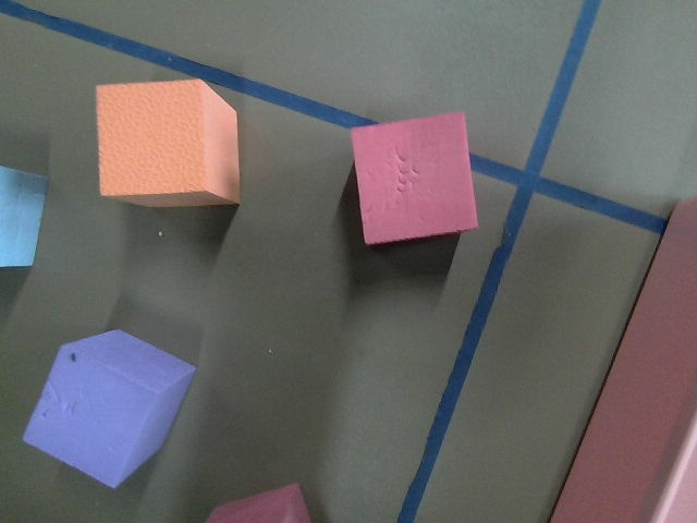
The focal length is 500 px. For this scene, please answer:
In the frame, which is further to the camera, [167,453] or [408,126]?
[167,453]

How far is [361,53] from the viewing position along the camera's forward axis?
32.2 centimetres

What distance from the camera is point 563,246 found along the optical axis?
0.314 meters

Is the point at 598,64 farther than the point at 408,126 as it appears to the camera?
Yes

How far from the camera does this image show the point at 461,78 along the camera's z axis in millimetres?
317

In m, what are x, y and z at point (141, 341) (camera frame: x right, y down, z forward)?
(-0.138, 0.054, 0.332)

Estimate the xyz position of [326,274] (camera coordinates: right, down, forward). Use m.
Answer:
(-0.015, 0.009, 0.325)

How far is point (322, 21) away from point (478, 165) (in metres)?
0.136

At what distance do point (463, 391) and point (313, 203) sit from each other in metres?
0.154

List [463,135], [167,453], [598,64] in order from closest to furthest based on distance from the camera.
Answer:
[463,135] → [598,64] → [167,453]

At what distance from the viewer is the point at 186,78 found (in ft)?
1.085

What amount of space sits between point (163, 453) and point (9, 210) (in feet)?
0.601

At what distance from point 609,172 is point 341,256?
0.174 m

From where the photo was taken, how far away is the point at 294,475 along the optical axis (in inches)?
12.93

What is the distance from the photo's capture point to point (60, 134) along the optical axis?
338 millimetres

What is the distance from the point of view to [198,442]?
333 mm

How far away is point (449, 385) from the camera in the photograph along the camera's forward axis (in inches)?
12.59

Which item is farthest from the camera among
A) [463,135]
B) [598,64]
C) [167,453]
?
[167,453]

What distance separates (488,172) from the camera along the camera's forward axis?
317mm

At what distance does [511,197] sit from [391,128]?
0.326 feet

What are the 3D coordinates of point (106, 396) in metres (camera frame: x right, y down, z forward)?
(-0.134, 0.075, 0.277)

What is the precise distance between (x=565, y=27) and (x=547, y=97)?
44 mm

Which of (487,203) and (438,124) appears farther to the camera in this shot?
(487,203)
